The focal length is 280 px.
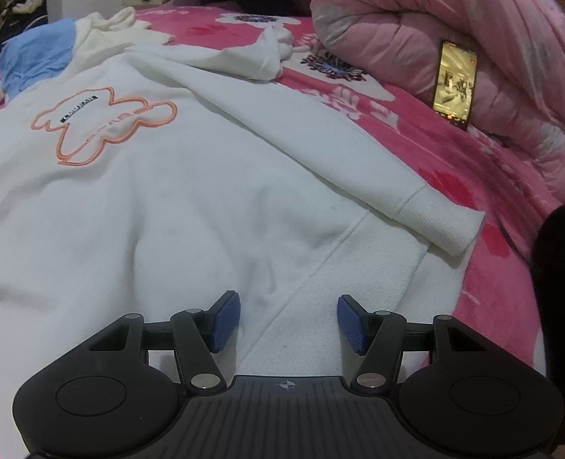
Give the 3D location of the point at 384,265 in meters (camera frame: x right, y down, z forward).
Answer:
(0.071, 0.025, 0.186)

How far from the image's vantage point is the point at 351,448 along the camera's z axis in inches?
1.53

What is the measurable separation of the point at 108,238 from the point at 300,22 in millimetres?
790

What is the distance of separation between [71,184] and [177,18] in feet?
2.213

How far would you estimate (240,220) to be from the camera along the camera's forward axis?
0.190m

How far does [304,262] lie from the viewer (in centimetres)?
17.9

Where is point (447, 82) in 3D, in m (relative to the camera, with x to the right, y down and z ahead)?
(0.277, -0.251, 0.365)

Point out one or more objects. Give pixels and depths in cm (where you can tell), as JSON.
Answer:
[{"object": "light blue garment", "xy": [33, 67]}, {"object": "white sweatshirt", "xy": [157, 175], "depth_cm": 20.3}, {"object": "bunched pink quilt", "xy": [437, 33], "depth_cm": 33.1}, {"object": "ribbed cuff", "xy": [445, 224], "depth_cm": 19.6}, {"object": "lit phone", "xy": [456, 83], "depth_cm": 36.0}, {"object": "pink bed cover", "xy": [475, 287], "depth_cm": 20.4}]

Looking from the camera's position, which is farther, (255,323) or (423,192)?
(423,192)

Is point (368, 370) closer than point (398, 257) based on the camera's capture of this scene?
Yes

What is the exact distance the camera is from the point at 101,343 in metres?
0.072

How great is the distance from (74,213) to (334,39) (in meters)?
0.456

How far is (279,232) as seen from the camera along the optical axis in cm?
18.9

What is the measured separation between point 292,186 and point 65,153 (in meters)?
0.224

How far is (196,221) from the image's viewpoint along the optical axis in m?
0.183

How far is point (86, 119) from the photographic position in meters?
0.238

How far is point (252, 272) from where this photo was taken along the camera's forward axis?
6.63 inches

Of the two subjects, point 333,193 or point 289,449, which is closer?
point 289,449
